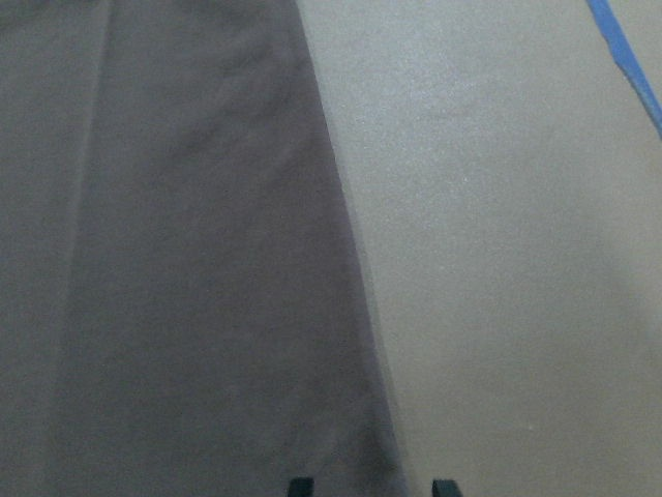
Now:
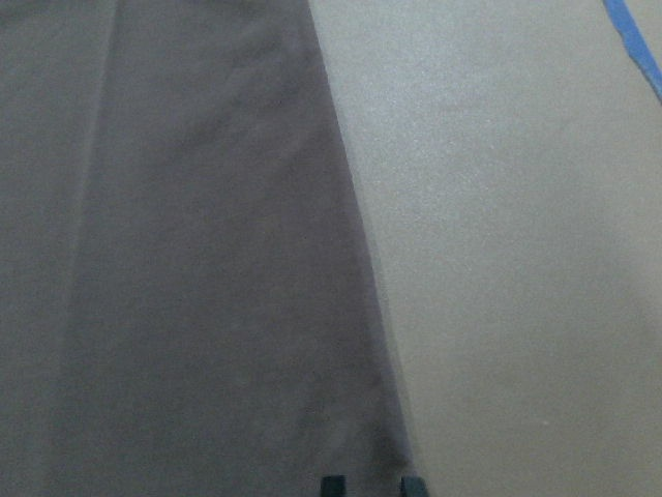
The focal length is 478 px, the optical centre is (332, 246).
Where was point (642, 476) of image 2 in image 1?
[624, 479]
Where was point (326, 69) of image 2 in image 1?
[316, 78]
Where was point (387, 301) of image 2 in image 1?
[376, 309]
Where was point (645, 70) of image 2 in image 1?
[631, 77]
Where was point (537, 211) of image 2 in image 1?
[523, 219]
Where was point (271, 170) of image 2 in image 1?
[263, 179]
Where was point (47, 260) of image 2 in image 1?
[43, 270]
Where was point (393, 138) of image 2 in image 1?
[383, 146]
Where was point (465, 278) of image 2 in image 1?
[453, 285]
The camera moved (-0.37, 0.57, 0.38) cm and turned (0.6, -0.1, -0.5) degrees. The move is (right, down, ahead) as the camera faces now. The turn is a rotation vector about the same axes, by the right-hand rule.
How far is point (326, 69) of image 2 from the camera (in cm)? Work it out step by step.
Same point in image 1: (316, 78)
Lens distortion: small
Corrected for the turn = (316, 78) rotated by (-0.6, 0.1, 0.5) degrees = (318, 83)
Disparity in y = 83 - 69 = 14 px
Pixels from centre = 83 - 246 = -163 px
Depth = (focal length * move down - pixels from centre * move ahead) / disparity = (478 * 0.57 - (-163) * 0.38) / 14 = (272.46 - (-61.94)) / 14 = 334.4 / 14 = 23.9 cm
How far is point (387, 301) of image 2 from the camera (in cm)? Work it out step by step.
Same point in image 1: (376, 309)
Lens distortion: small
Corrected for the turn = (376, 309) rotated by (-0.6, 0.1, 0.5) degrees = (376, 314)
Disparity in y = 314 - 301 = 13 px
Pixels from centre = 314 - 246 = 68 px
Depth = (focal length * move down - pixels from centre * move ahead) / disparity = (478 * 0.57 - 68 * 0.38) / 13 = (272.46 - 25.84) / 13 = 246.62 / 13 = 19.0 cm
